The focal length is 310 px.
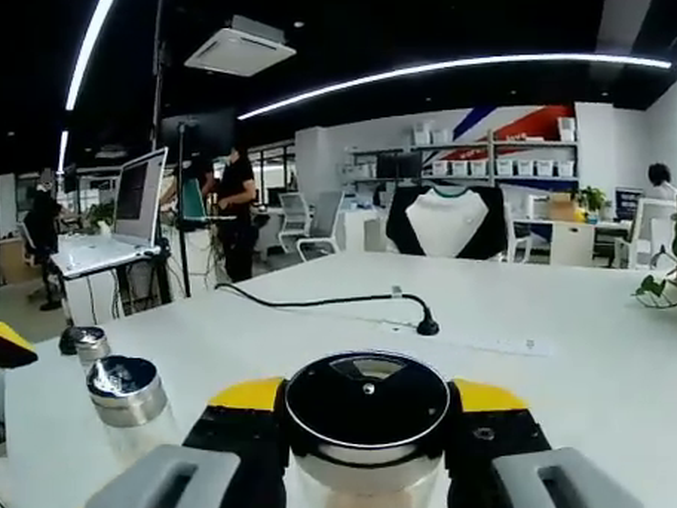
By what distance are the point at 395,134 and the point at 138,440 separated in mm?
5757

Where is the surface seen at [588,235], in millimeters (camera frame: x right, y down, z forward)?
(2003, -129, 1928)

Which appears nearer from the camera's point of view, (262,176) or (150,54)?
(150,54)

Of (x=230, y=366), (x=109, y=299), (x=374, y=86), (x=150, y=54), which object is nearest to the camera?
(x=230, y=366)

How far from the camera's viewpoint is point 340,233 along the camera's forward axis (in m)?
3.461

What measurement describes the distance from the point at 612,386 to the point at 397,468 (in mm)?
357

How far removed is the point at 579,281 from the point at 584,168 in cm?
423.2

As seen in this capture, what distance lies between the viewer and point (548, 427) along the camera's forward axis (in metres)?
0.220

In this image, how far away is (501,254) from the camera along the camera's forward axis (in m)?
0.987

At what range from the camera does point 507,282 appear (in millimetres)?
691

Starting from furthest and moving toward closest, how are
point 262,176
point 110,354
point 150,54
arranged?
point 262,176 → point 150,54 → point 110,354

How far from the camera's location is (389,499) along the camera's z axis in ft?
0.272

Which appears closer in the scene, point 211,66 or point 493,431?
point 493,431

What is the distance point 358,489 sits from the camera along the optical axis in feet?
0.270

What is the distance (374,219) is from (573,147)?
3.256 m

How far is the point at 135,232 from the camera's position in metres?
0.701

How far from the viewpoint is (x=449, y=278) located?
772 mm

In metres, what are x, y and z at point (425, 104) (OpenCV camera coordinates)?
(1.502, -2.649, 4.945)

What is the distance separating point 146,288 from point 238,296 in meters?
2.413

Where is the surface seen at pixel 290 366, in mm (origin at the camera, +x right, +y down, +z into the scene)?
(-67, 151, 402)

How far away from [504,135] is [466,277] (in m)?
4.673

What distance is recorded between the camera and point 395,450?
0.246 feet
